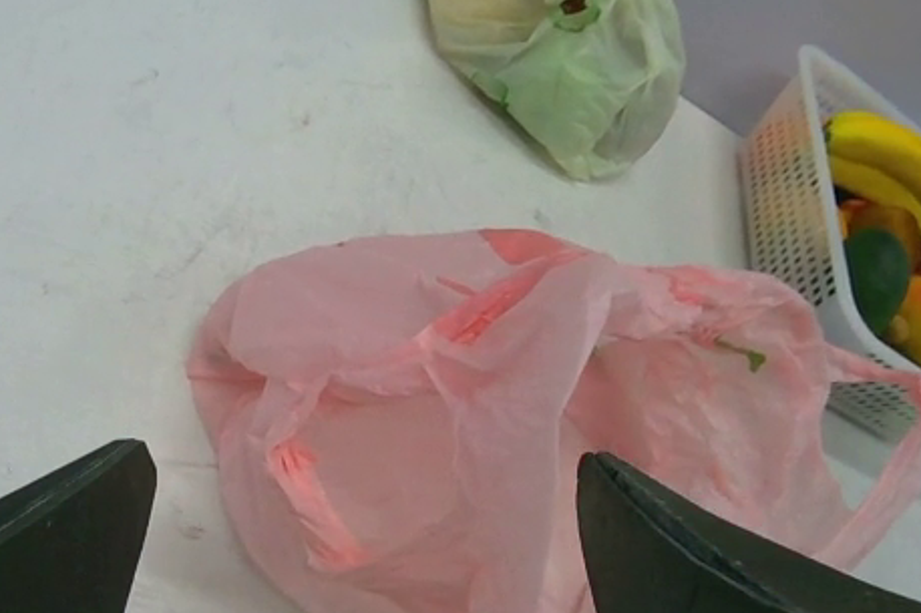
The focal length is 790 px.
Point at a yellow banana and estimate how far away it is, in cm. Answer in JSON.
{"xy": [859, 135], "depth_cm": 65.9}
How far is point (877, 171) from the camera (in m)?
0.70
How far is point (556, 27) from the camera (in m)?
0.56
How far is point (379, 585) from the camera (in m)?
0.32
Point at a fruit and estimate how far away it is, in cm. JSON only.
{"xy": [877, 256], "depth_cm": 58.0}
